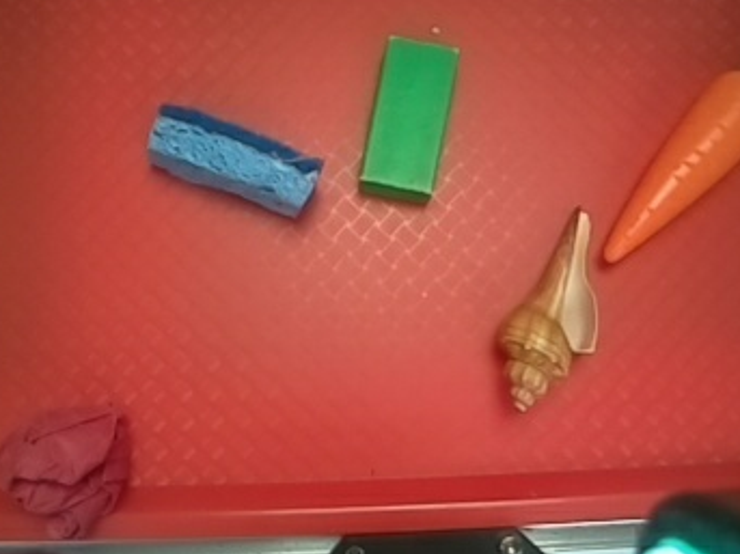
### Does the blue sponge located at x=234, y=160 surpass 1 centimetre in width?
yes

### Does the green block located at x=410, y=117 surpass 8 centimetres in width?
no

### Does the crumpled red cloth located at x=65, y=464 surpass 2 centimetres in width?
yes

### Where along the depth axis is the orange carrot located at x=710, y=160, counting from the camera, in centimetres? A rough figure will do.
29 centimetres

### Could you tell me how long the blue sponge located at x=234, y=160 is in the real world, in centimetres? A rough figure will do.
7 centimetres

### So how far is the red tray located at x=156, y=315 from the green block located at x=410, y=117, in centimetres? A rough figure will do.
13 centimetres

